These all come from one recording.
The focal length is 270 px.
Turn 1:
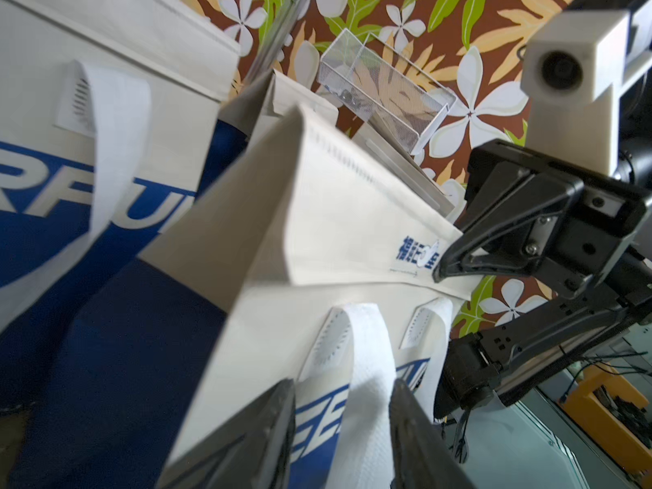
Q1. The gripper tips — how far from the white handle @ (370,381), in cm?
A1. 1.0 centimeters.

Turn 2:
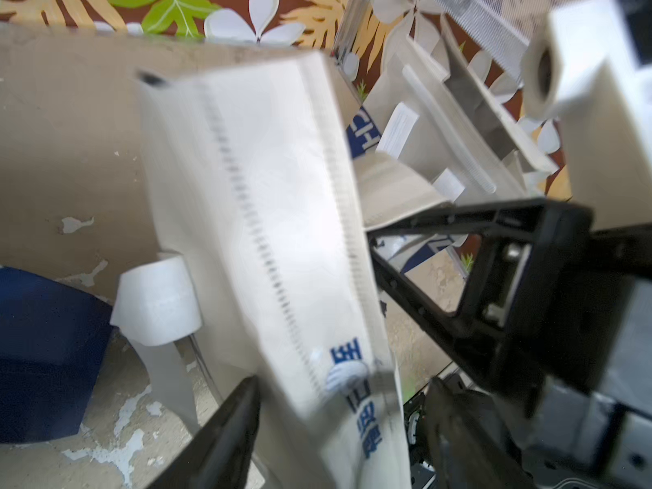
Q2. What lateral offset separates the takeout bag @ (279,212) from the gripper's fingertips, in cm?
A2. Left: 1.7 centimeters.

